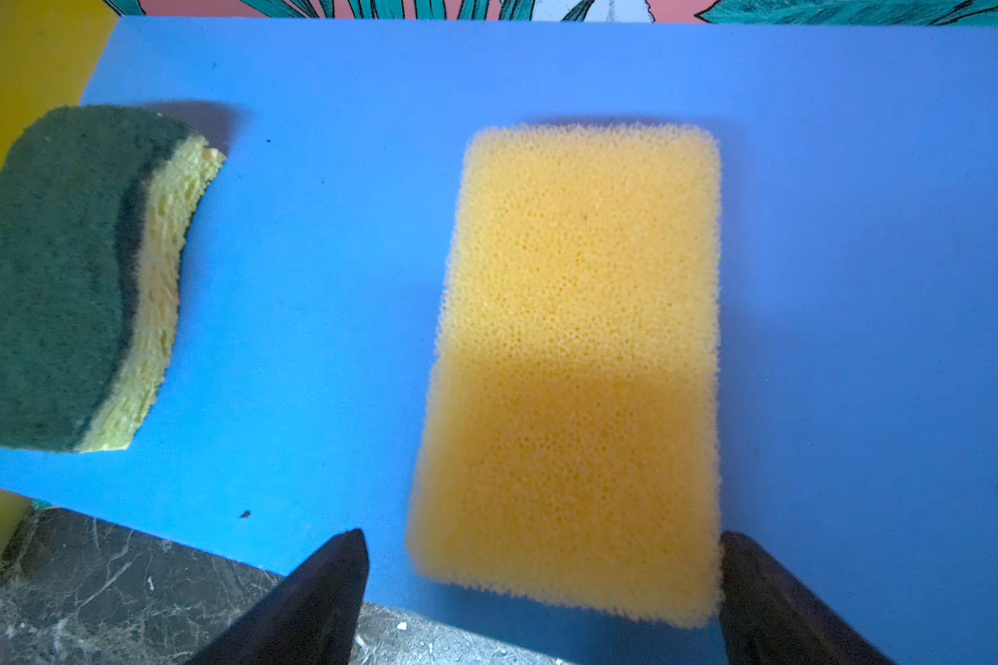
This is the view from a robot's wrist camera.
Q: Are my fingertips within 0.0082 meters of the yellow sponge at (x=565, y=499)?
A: No.
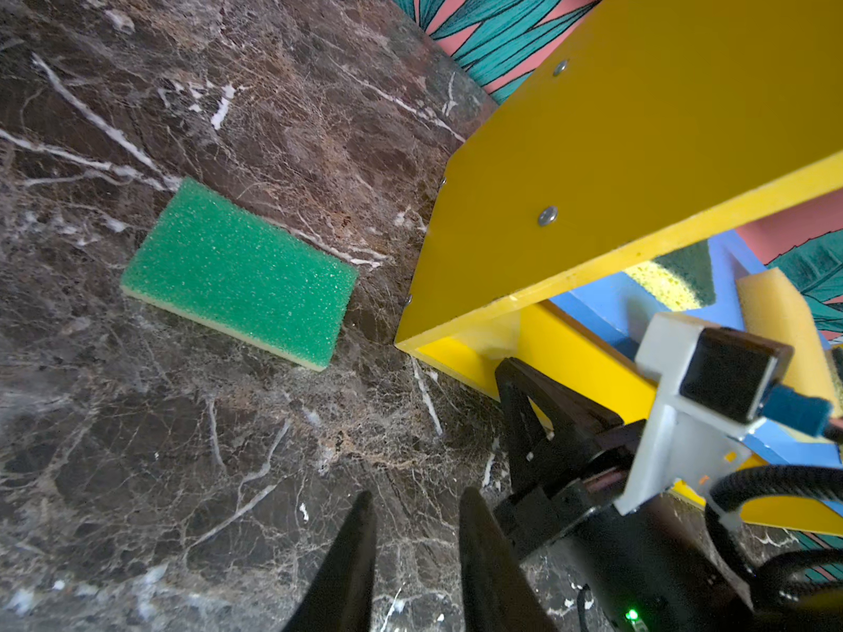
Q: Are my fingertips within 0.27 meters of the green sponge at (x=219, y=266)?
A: Yes.
